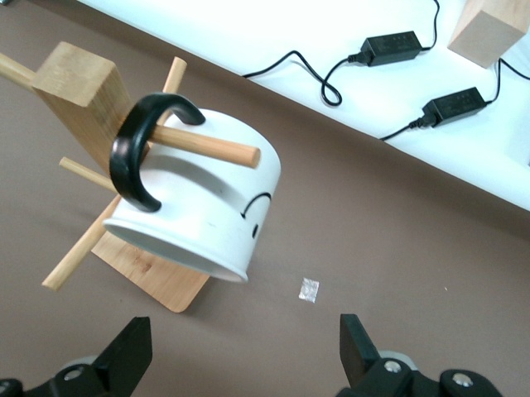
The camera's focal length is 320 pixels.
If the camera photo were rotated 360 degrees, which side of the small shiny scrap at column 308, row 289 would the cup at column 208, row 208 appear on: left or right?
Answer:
left
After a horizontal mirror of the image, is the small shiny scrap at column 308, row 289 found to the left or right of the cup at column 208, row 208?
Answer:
left
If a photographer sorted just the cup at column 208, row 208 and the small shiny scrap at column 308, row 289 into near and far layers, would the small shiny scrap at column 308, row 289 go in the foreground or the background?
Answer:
the background
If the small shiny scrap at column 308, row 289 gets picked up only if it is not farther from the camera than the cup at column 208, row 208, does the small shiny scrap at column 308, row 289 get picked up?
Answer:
no
